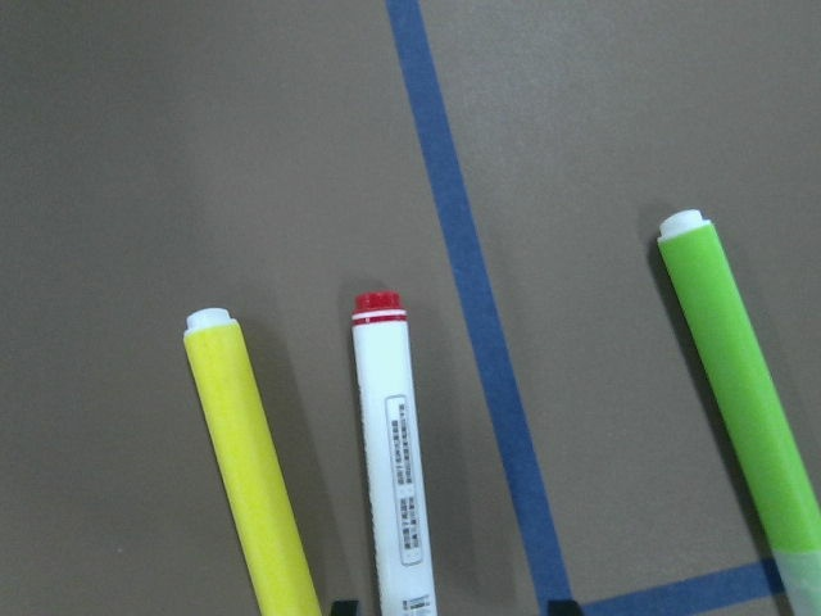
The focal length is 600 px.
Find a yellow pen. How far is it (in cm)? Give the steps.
Pixel: (214, 345)
Opposite edges: (221, 474), (276, 458)
Size in pixels = √((276 - 221)² + (474 - 458)²) = 57 px
True size ≈ 1.5 cm
Depth = focal length × true size / size in pixels = 600 × 1.5 / 57 = 15.8 cm
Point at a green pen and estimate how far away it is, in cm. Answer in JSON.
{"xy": [690, 249], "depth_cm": 16.5}
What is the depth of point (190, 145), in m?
0.182
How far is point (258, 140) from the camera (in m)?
0.182
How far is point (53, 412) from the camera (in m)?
0.176
